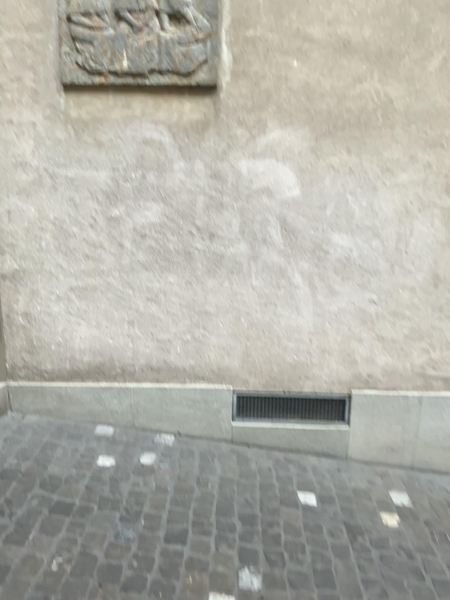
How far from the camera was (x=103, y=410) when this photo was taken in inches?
113

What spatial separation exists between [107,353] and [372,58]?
2.06 meters

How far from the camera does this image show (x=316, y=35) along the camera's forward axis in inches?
95.0

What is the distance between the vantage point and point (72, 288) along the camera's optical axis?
8.95ft

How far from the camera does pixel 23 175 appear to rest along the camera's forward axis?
2.61 metres

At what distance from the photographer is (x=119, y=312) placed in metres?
2.75

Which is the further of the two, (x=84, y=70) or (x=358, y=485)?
(x=358, y=485)

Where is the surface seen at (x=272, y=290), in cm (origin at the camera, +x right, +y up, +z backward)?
(26, 1, -269)

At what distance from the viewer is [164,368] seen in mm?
2811

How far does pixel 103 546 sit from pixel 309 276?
1607 millimetres

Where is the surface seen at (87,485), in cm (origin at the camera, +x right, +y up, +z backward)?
(-67, -94, -243)

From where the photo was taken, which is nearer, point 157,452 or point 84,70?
point 84,70

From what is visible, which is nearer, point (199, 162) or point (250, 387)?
point (199, 162)

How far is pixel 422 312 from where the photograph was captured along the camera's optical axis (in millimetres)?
2674

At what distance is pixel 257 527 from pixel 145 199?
5.62 ft

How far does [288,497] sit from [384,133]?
1921 millimetres

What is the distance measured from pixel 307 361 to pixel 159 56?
1.75 m

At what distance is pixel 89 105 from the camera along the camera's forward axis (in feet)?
8.27

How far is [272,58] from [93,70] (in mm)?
882

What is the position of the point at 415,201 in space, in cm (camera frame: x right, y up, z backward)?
(98, 47, -256)

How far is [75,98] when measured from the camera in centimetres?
252
